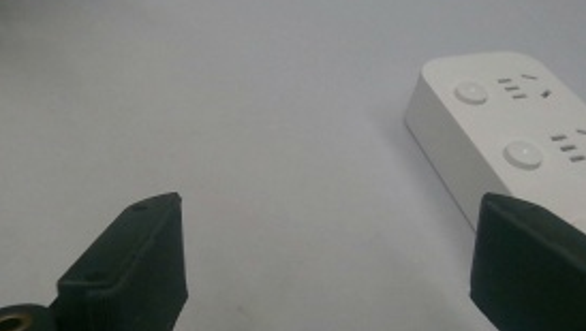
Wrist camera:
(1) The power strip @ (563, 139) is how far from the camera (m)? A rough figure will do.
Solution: 0.20 metres
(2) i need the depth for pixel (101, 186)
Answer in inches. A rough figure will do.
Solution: 8 inches
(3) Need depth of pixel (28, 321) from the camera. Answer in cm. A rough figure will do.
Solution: 6 centimetres
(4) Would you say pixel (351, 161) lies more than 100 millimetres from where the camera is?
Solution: yep
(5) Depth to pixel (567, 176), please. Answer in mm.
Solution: 183 millimetres
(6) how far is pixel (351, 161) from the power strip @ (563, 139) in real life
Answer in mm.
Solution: 90 millimetres
